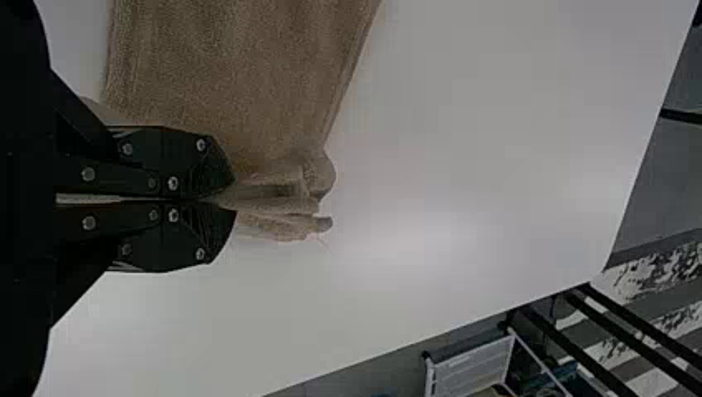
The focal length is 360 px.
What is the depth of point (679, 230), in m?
2.529
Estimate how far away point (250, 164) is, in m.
0.300
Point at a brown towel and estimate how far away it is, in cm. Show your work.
Position in the image: (230, 70)
Edges: (103, 98), (332, 120)
Size in pixels = √((332 − 103)² + (120 − 98)²) = 230 px
Actual size ≈ 17.0 cm
Depth = focal length × actual size / size in pixels = 360 × 17.0 / 230 = 26.6 cm
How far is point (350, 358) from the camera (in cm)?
46.6
